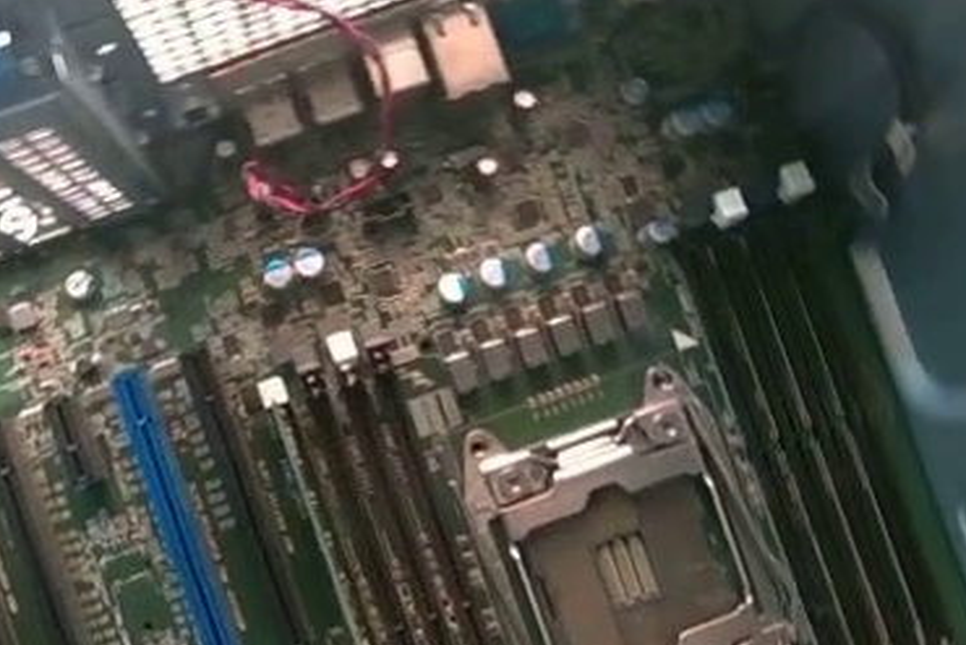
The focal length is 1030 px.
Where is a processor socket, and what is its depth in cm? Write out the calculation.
Location: (633, 581)
Edges: (505, 610), (745, 521)
Span in the image = √((745 - 505)² + (610 - 521)²) = 256 px
True span ≈ 7.4 cm
Depth = focal length × true span / span in the image = 1030 × 7.4 / 256 = 29.8 cm
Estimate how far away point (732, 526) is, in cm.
29.5
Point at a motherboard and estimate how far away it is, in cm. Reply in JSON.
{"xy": [494, 476], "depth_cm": 29.2}
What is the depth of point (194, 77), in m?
0.265
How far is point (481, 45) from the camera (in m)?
0.272
